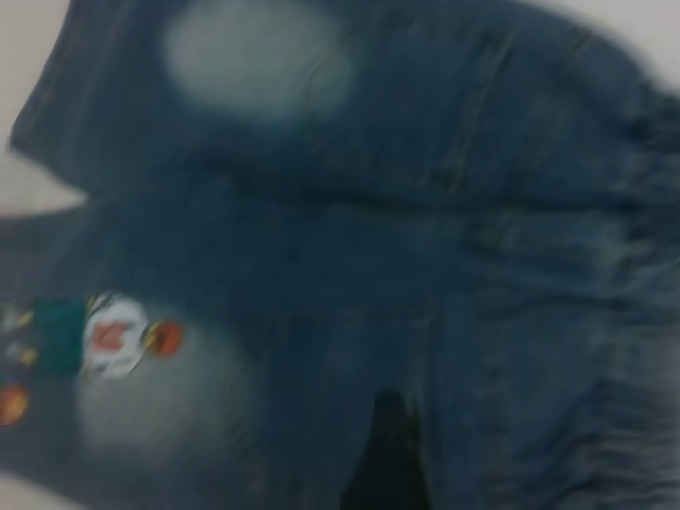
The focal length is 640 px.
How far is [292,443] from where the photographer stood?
418mm

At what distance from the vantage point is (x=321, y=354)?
427mm

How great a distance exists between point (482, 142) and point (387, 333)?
0.468 ft

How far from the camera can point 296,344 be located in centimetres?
43.3

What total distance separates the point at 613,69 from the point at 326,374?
26.9 cm

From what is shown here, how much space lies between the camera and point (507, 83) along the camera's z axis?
0.438 m

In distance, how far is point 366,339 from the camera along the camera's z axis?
0.421 metres

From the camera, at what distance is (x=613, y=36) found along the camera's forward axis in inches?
16.61

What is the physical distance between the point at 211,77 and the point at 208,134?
4.9 cm

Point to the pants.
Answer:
(425, 213)

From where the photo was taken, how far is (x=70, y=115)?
1.831 ft

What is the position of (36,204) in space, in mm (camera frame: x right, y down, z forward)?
(-250, -48, 547)

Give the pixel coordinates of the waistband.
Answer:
(627,425)

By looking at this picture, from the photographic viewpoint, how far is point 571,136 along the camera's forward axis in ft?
1.364

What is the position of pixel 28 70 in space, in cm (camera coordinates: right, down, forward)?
(-27.4, -17.2, 58.5)

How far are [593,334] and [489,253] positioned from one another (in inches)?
3.11
